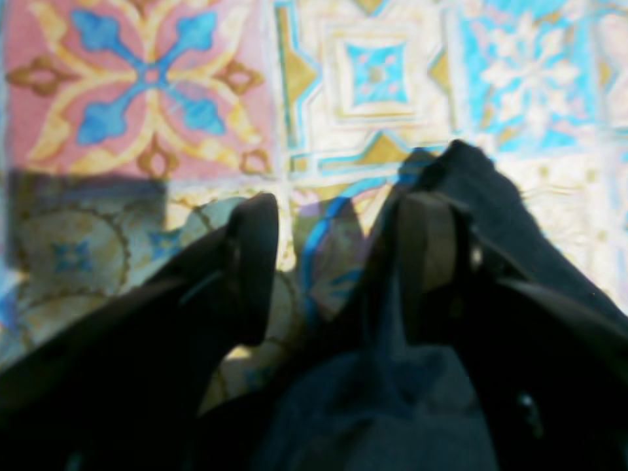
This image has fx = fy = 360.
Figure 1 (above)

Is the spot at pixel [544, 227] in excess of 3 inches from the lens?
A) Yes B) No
A)
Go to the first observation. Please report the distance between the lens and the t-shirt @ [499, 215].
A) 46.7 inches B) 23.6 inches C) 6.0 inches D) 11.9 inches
C)
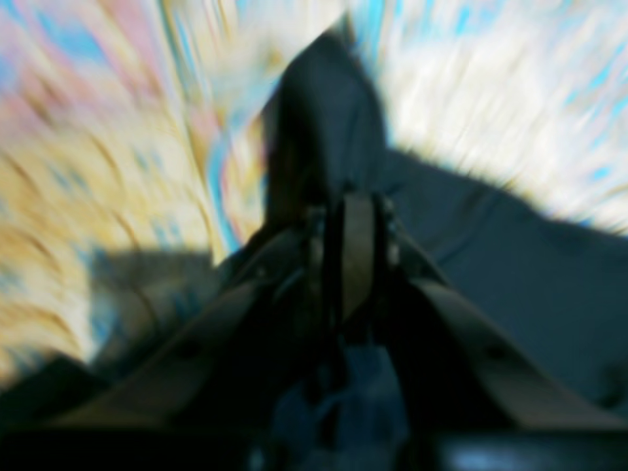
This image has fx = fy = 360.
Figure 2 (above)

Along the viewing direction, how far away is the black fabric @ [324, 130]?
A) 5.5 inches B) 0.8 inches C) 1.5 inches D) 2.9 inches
A)
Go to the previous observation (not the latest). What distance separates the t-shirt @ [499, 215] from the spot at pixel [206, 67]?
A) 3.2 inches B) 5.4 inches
B)
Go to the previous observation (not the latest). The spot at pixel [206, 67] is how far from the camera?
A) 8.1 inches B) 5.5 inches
B)
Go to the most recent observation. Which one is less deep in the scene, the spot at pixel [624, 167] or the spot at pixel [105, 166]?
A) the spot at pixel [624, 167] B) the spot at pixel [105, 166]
B)
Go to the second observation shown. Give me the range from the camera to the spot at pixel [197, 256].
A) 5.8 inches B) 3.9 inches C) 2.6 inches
A)
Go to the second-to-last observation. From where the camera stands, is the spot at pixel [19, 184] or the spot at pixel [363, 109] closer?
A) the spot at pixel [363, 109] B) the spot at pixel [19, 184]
B)
